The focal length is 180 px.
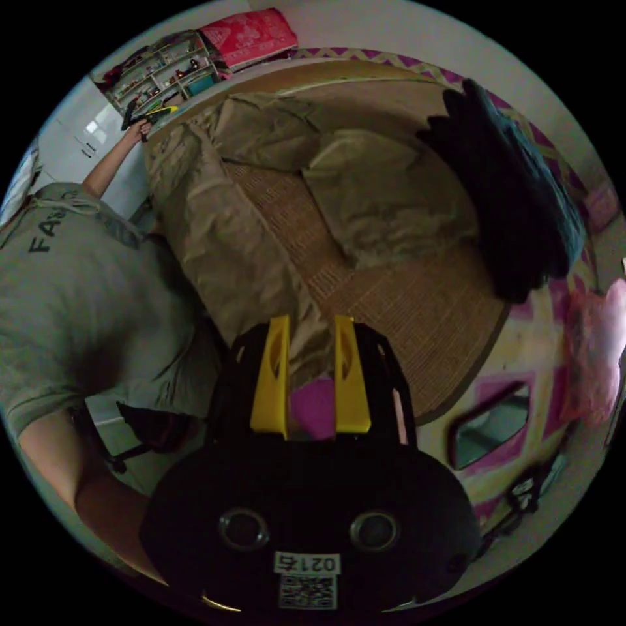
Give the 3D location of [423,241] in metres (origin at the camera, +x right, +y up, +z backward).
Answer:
(0.214, 0.144, -0.294)

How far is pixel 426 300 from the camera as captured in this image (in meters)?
0.28

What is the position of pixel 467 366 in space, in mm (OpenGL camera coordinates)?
(279, -84, -252)

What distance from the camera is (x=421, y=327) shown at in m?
0.27

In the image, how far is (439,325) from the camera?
0.27 m

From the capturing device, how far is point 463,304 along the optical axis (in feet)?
0.89

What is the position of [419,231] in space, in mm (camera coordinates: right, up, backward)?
(210, 165, -296)

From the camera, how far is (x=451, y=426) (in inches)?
9.50

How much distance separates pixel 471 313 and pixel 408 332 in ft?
0.48

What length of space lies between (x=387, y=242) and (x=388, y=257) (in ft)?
0.09

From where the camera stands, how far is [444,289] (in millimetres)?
280

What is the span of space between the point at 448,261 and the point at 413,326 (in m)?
0.16

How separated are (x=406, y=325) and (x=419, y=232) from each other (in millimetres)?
185

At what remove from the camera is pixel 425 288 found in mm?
283

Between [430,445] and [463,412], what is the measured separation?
84mm

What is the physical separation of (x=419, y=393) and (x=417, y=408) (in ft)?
0.08

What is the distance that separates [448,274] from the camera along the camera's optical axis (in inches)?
11.17

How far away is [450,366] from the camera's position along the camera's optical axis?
0.26 metres
